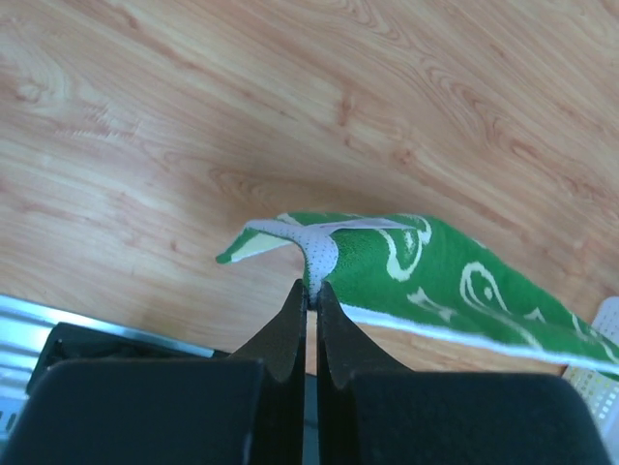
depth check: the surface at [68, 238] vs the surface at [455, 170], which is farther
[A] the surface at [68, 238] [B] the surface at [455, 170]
B
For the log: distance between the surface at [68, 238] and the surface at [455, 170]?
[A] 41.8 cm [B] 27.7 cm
A
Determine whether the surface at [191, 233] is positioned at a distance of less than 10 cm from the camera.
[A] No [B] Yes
A
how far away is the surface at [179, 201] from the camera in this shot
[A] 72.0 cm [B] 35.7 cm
B
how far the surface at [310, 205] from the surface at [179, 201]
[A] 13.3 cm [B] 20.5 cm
A
